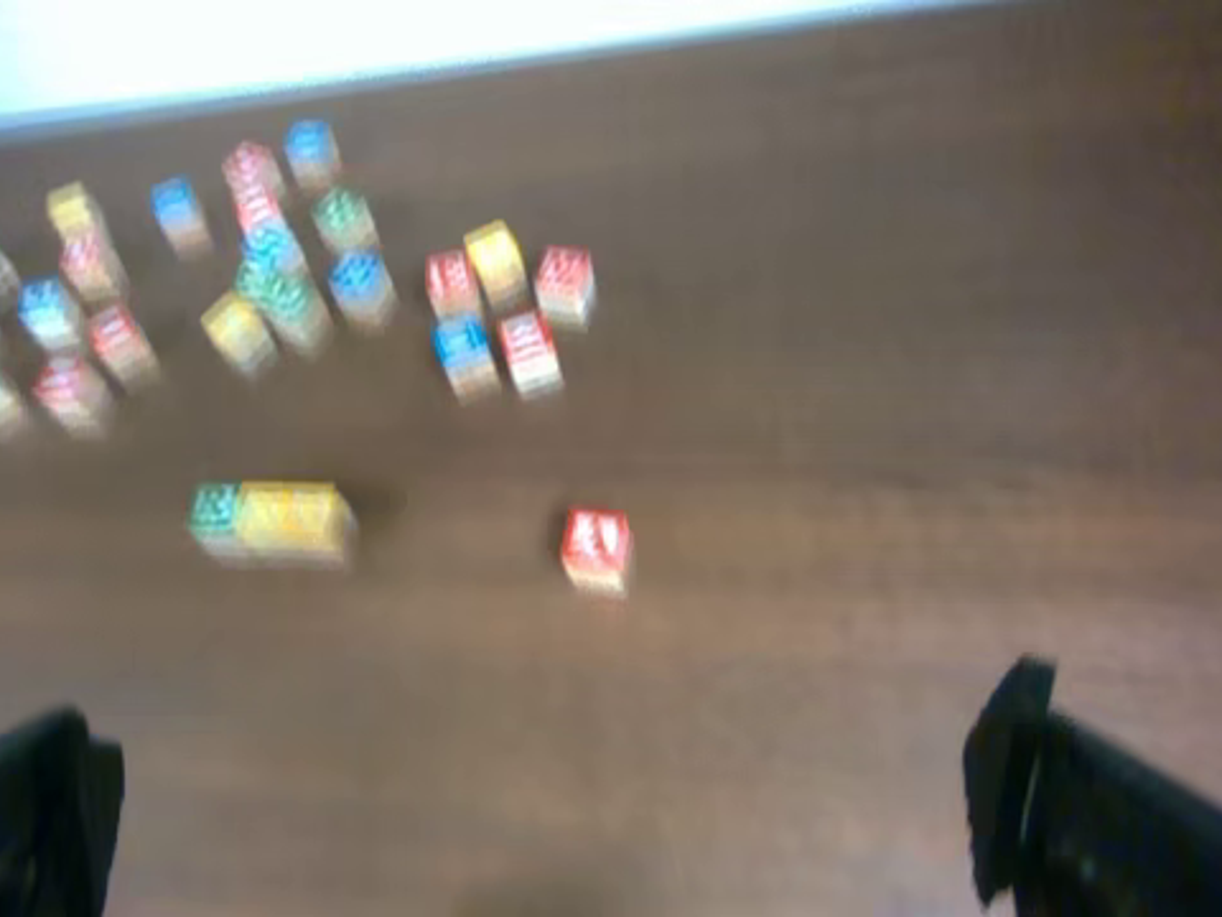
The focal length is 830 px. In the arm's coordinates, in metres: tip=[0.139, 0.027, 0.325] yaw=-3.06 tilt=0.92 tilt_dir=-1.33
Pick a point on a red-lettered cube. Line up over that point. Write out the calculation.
Red-lettered cube: at (599, 531)
Spot straight below the gripper: (640, 852)
Offset right in the image ≈ -0.011 m
Offset up in the image ≈ 0.153 m
Image right, in the arm's axes = (cos(yaw), sin(yaw)) = (cos(-3.06), sin(-3.06)) = (-0.997, -0.082)
Image up, in the arm's axes = (-sin(yaw), cos(yaw)) = (0.082, -0.997)
Move = offset right * image right + offset up * image up = -0.011 * (-0.997, -0.082) + 0.153 * (0.082, -0.997) = (0.024, -0.152) m
Target = tip + move = (0.139, 0.027) + (0.024, -0.152) = (0.163, -0.125) m
Distance to move = sqrt(0.024^2 + (-0.152)^2) = 0.154 m
Lined up before moving (within 0.02 m)? 0.154 >= 0.02, so no
